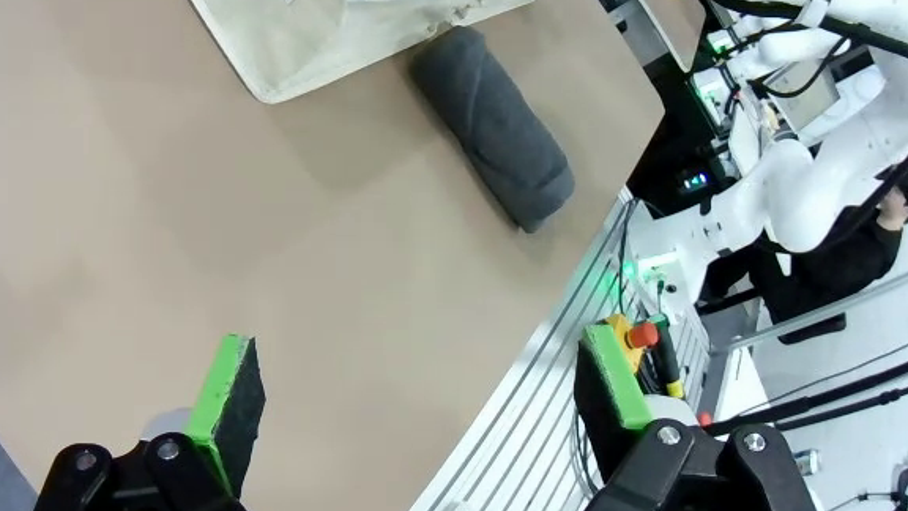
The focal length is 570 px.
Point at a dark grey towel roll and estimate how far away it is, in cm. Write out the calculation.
Position in the image: (517, 158)
Edge pixels: (436, 42), (554, 211)
Size in pixels = sqrt((554 - 436)^2 + (211 - 42)^2) = 206 px
True size: about 20.5 cm
Distance = focal length * true size / size in pixels = 570 * 20.5 / 206 = 56.7 cm
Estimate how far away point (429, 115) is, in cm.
57.7
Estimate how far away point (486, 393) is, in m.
0.48
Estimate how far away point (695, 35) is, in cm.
215.5
